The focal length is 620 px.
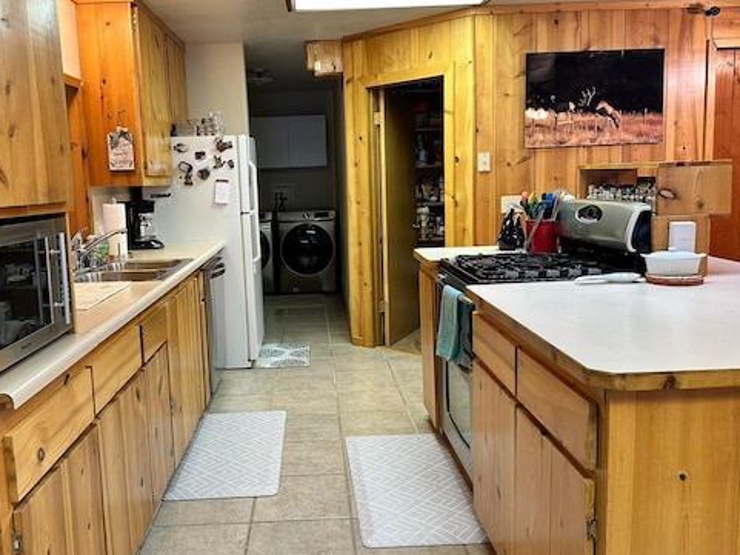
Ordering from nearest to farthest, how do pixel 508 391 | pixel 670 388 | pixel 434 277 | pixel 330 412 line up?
pixel 670 388 → pixel 508 391 → pixel 434 277 → pixel 330 412

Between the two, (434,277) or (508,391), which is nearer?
(508,391)

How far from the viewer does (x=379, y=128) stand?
444cm

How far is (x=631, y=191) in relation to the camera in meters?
2.39

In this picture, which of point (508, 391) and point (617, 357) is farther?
point (508, 391)

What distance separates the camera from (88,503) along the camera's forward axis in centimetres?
154

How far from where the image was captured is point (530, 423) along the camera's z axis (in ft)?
5.14

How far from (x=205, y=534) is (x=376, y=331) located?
2.61 m

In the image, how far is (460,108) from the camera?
13.1 ft

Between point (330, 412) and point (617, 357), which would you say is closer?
point (617, 357)

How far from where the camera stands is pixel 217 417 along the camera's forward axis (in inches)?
131

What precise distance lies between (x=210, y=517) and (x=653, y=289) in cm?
173

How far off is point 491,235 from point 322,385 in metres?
1.45

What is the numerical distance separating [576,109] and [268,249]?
362 centimetres

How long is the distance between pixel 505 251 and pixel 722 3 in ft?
8.08

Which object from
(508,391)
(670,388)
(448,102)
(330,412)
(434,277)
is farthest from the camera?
(448,102)

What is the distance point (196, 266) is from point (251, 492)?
1.14 metres

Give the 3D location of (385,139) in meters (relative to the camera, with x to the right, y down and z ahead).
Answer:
(0.11, -0.99, 4.46)

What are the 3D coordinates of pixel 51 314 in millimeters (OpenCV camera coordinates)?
(-767, 89, 1452)

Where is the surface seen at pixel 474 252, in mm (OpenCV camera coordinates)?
(479, -115, 2925)

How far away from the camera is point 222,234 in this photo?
13.4ft

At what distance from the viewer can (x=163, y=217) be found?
403 centimetres

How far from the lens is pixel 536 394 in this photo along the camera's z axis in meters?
1.51
